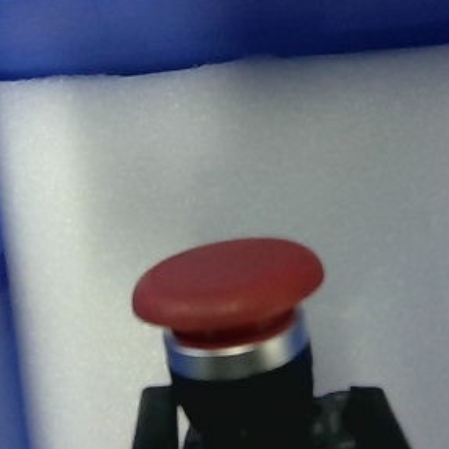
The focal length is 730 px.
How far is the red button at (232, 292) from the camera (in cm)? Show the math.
True span ≈ 4.0 cm
Endpoints: (133, 308), (320, 279)
Span in the image = √((320 − 133)² + (308 − 279)²) = 189 px
Depth = focal length × true span ÷ span in the image = 730 × 4.0 ÷ 189 = 15.4 cm
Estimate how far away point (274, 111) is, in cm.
21.8
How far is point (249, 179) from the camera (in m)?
0.221
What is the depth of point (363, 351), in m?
0.225
